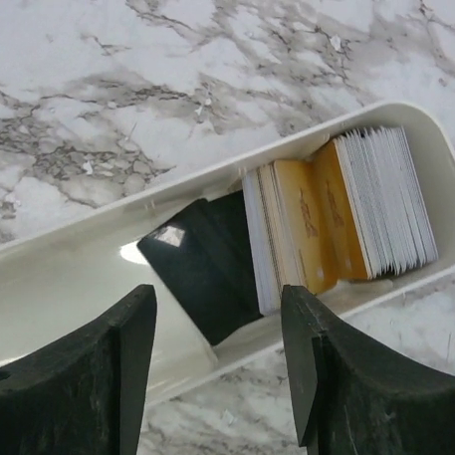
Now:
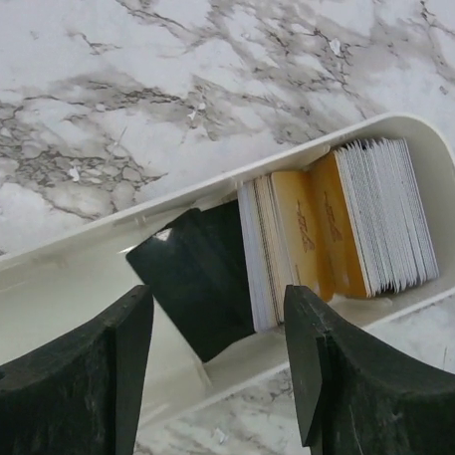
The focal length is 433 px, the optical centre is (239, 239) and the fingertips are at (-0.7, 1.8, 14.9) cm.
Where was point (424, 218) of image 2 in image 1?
[423, 204]
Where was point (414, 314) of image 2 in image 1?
[417, 299]
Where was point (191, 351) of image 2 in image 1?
[200, 335]
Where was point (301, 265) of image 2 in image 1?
[304, 250]
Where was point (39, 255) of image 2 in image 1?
[55, 242]
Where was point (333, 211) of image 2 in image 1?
[334, 198]
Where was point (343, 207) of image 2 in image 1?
[343, 193]
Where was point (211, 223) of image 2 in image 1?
[218, 213]
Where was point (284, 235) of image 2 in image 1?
[287, 221]
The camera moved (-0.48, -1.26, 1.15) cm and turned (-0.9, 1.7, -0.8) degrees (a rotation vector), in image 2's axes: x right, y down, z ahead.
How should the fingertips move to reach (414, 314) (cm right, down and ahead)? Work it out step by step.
In image 1: (417, 299)
Lens distortion: small
Corrected for the turn = (417, 299) rotated by (0.9, -1.7, 0.8) degrees = (401, 294)
Parallax in y = 294 - 314 = -20 px
Pixels from centre = 294 - 239 = 55 px
Depth = (focal length * move down - pixels from centre * move ahead) / parallax = (433 * (-1.26) - 55 * 1.15) / (-20) = (-545.58 - 63.25) / (-20) = -608.83 / (-20) = 30.4 cm
Right of the camera = (x - centre x) * depth / focal length = (414 - 239) * 30.4 / 433 = 12.3 cm
Down from the camera = (y - centre y) * depth / focal length = (314 - 239) * 30.4 / 433 = 5.3 cm
Offset = (right, down, depth) - fingertips = (12.3, 5.3, 30.4) - (-0.7, 1.8, 14.9) = (13.0, 3.5, 15.5) cm
Between the fingers? no
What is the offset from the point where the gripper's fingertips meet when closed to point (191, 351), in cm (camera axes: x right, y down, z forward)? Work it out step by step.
In image 1: (200, 335)
Lens distortion: small
Corrected for the turn = (200, 335) rotated by (0.9, -1.7, 0.8) degrees = (186, 328)
Parallax in y = 328 - 351 = -23 px
Pixels from centre = 328 - 239 = 89 px
Depth = (focal length * move down - pixels from centre * move ahead) / parallax = (433 * (-1.26) - 89 * 1.15) / (-23) = (-545.58 - 102.35) / (-23) = -647.93 / (-23) = 28.2 cm
Right of the camera = (x - centre x) * depth / focal length = (191 - 239) * 28.2 / 433 = -3.1 cm
Down from the camera = (y - centre y) * depth / focal length = (351 - 239) * 28.2 / 433 = 7.3 cm
Offset = (right, down, depth) - fingertips = (-3.1, 7.3, 28.2) - (-0.7, 1.8, 14.9) = (-2.4, 5.5, 13.3) cm
Between the fingers? no
